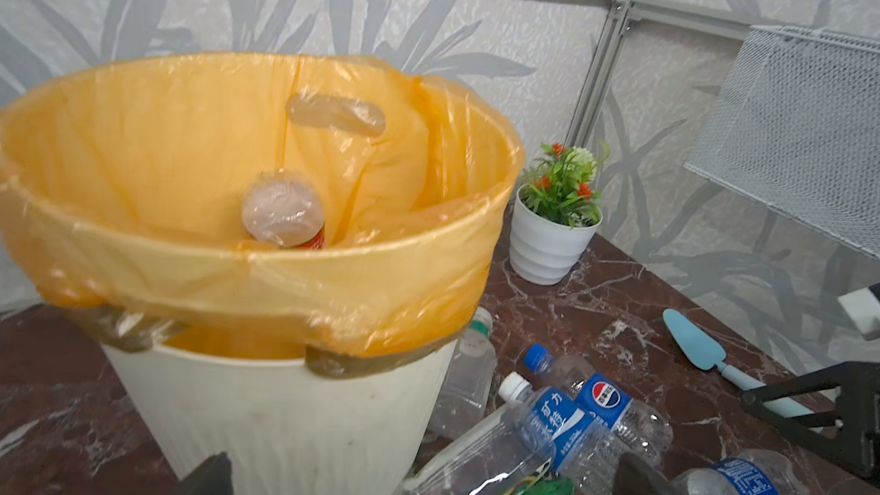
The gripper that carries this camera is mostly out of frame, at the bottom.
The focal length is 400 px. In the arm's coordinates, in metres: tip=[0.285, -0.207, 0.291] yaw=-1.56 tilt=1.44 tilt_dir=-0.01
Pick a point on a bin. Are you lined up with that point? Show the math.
Bin: at (298, 439)
Where the gripper would land, going straight down: below the picture
Offset right in the picture ≈ -0.046 m
Offset up in the picture ≈ 0.072 m
Picture right, in the arm's axes = (cos(yaw), sin(yaw)) = (cos(-1.56), sin(-1.56)) = (0.011, -1.000)
Picture up, in the arm's axes = (-sin(yaw), cos(yaw)) = (1.000, 0.011)
Move = offset right × picture right + offset up × picture up = -0.046 × (0.011, -1.000) + 0.072 × (1.000, 0.011) = (0.071, 0.047) m
Goal = tip + move = (0.285, -0.207) + (0.071, 0.047) = (0.356, -0.160) m
Length of the move = √(0.071² + 0.047²) = 0.085 m
Lined up (within 0.02 m)? 0.085 ≥ 0.02, so no
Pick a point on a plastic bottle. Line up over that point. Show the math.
Plastic bottle: at (283, 209)
Where the gripper would land, going straight down: below the picture
Offset right in the picture ≈ -0.092 m
Offset up in the picture ≈ 0.222 m
Picture right, in the arm's axes = (cos(yaw), sin(yaw)) = (cos(-1.56), sin(-1.56)) = (0.011, -1.000)
Picture up, in the arm's axes = (-sin(yaw), cos(yaw)) = (1.000, 0.011)
Move = offset right × picture right + offset up × picture up = -0.092 × (0.011, -1.000) + 0.222 × (1.000, 0.011) = (0.221, 0.094) m
Goal = tip + move = (0.285, -0.207) + (0.221, 0.094) = (0.506, -0.113) m
Length of the move = √(0.221² + 0.094²) = 0.240 m
Already lined up (within 0.02 m)? 0.240 ≥ 0.02, so no
